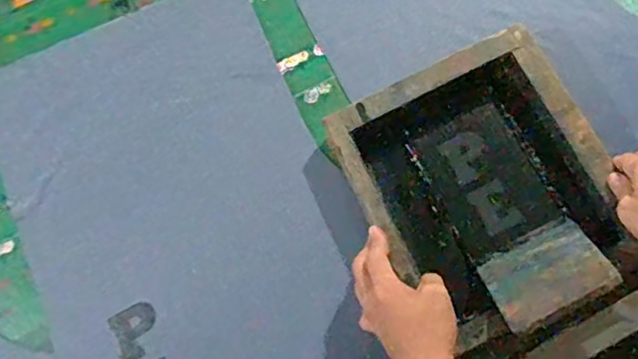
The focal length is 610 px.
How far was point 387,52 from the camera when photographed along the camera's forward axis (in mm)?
727

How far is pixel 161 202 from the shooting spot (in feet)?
2.436

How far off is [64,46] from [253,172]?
313mm

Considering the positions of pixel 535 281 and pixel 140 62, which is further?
pixel 140 62

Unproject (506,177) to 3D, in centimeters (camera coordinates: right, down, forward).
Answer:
(20.2, -0.2, 63.6)

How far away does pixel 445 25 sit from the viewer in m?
0.719

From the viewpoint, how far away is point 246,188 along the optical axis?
712mm

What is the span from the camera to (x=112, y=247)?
0.741 meters

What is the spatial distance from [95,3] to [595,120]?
642mm

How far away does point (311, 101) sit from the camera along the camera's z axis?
2.353 feet

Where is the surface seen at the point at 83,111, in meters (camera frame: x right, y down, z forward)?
(-0.271, -0.085, 0.800)

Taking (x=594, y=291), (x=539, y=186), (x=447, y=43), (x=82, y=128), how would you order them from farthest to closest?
(x=82, y=128) > (x=447, y=43) > (x=539, y=186) > (x=594, y=291)

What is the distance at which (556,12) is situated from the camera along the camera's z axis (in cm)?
67.7

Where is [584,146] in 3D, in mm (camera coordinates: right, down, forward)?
(270, -33, 585)

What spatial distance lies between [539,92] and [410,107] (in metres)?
0.142

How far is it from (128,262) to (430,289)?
1.146 feet

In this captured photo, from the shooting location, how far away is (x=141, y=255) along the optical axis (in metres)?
0.731

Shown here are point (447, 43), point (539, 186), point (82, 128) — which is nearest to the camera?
point (539, 186)

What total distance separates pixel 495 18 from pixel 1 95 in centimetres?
60.3

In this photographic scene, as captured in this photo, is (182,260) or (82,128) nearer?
(182,260)

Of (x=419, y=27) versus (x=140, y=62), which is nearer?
(x=419, y=27)

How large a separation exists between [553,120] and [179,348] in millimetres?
456

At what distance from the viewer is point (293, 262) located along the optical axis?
691 millimetres
